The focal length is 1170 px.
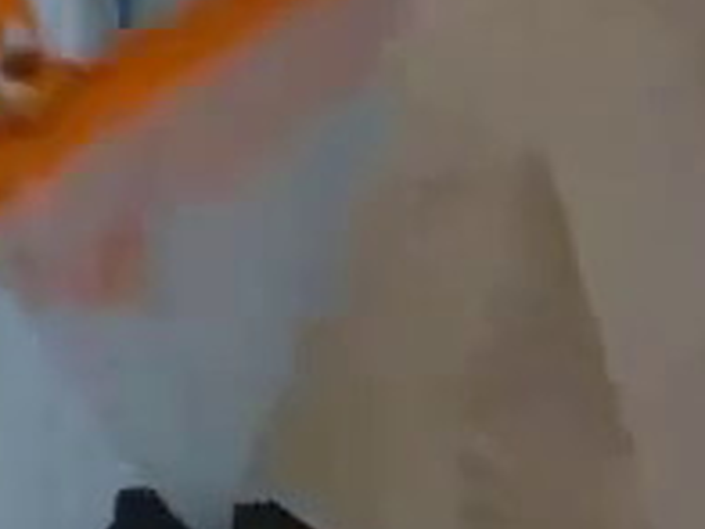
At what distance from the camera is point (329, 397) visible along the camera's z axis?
0.308 m

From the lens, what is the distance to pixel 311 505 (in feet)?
0.962

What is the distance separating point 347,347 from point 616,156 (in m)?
0.094

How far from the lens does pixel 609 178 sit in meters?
0.345

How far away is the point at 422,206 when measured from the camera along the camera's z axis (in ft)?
1.110

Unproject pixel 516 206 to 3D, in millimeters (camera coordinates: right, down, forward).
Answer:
(42, -15, 339)

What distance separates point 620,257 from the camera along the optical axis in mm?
333

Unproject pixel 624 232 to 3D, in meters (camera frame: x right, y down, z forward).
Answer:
(0.069, -0.008, 0.337)

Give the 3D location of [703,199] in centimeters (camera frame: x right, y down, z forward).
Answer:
(9.0, -1.6, 34.3)

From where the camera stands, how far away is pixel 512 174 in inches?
13.58

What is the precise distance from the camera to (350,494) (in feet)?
0.969

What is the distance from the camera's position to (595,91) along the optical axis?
360 millimetres

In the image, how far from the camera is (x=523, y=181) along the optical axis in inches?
13.53
